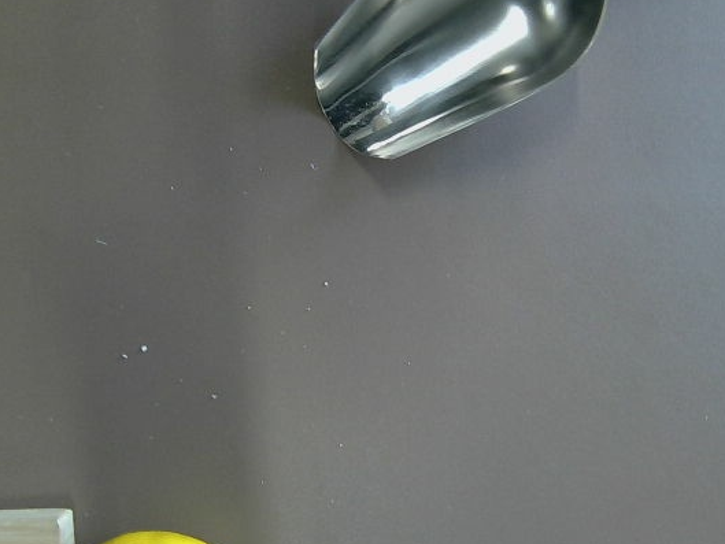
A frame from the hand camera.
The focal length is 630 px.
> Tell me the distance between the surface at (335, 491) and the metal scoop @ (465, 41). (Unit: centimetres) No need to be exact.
Approximately 25 cm.
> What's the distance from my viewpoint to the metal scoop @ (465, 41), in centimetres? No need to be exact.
Approximately 32 cm.
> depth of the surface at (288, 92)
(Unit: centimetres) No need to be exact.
Approximately 34 cm.
